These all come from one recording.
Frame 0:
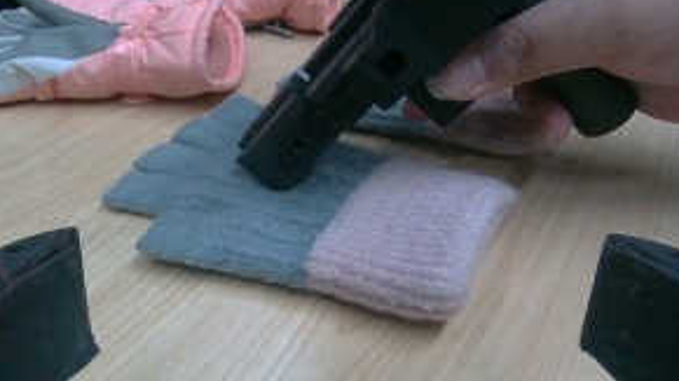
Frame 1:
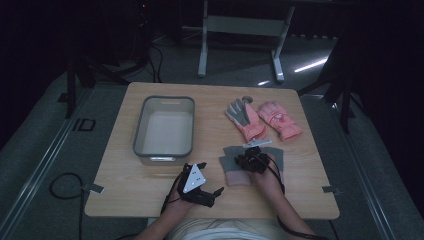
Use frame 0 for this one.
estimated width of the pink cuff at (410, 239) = 2.0 in.
